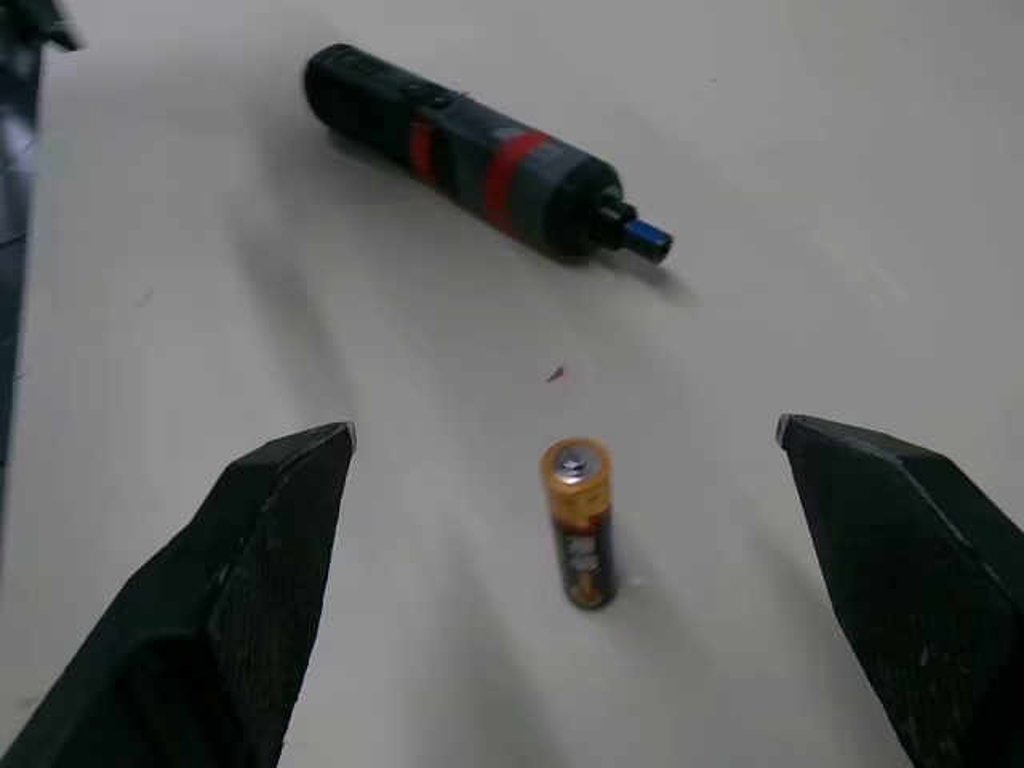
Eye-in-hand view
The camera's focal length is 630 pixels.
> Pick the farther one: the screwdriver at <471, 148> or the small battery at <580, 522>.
The screwdriver.
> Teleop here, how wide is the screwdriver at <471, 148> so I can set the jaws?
3.5 cm.
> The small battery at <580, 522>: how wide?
1.2 cm.
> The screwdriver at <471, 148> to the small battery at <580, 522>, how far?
14.8 cm.
